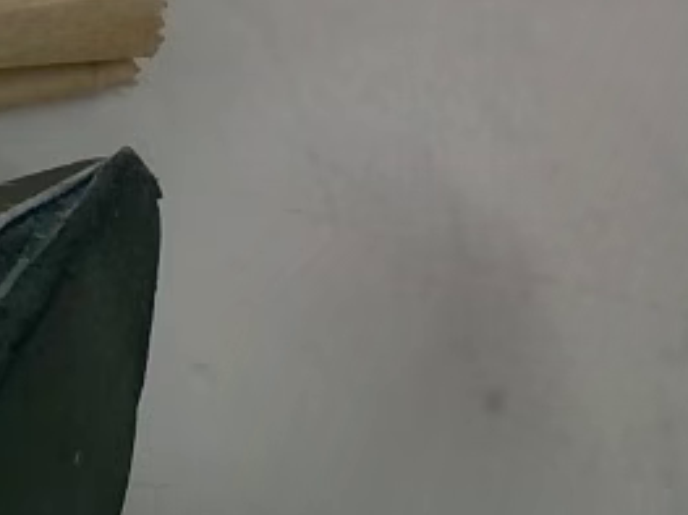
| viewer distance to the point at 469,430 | 5.2 inches |
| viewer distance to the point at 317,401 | 5.0 inches |
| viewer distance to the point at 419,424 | 5.1 inches |
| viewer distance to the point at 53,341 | 2.8 inches |
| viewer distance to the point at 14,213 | 3.0 inches |
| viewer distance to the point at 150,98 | 5.4 inches |
